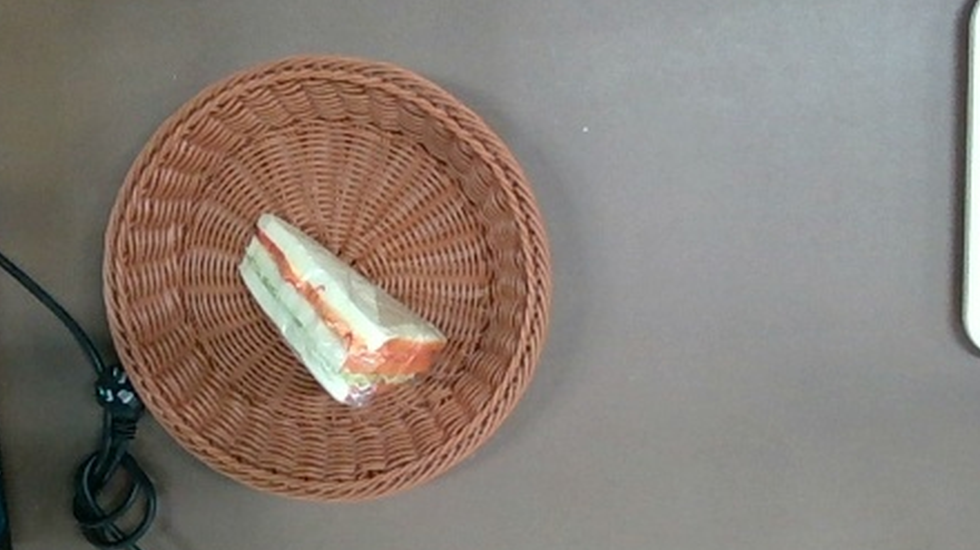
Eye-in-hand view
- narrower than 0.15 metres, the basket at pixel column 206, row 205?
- No
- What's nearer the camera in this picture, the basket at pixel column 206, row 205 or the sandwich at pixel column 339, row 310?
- Going with the sandwich.
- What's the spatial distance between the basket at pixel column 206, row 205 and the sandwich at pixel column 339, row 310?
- ~14.9 centimetres
